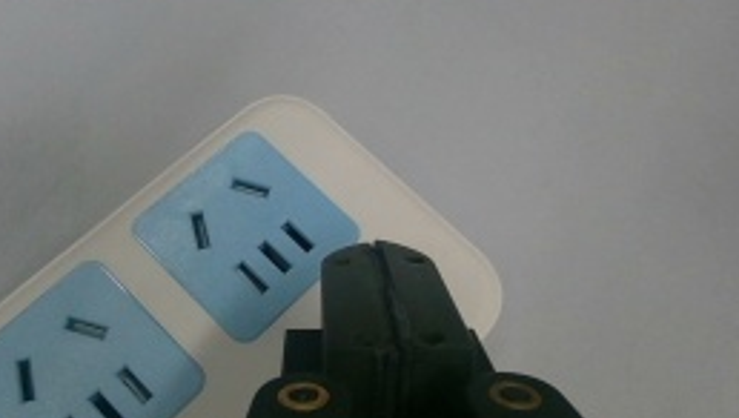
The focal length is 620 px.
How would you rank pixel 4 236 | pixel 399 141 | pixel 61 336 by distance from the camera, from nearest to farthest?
pixel 61 336
pixel 4 236
pixel 399 141

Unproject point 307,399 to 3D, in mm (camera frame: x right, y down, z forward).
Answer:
(-7, 22, 71)

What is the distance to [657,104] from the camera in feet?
0.634

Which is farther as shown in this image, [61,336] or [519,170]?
[519,170]

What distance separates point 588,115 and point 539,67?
0.067 feet

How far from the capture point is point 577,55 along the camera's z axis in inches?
7.72

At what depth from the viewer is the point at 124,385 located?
10.8 centimetres

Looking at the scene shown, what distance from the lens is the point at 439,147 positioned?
175mm

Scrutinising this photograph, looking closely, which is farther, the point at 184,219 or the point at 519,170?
the point at 519,170

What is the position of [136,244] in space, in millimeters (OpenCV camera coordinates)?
(-46, 7, 119)

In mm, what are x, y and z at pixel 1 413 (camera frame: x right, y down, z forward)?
(-65, 36, 102)

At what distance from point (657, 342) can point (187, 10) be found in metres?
0.156

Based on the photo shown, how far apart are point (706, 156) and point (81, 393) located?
0.578 feet

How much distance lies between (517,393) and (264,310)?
0.191 feet

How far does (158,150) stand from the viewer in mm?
161

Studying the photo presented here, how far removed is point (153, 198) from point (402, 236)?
0.170 feet

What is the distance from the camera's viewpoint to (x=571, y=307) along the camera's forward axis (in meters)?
0.162

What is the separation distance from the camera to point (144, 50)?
172mm

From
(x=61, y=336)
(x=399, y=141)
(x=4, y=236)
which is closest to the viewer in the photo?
(x=61, y=336)

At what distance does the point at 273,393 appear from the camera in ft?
0.230

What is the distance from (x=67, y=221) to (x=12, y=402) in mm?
56

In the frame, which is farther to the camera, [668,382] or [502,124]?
[502,124]

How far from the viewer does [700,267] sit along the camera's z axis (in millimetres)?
173
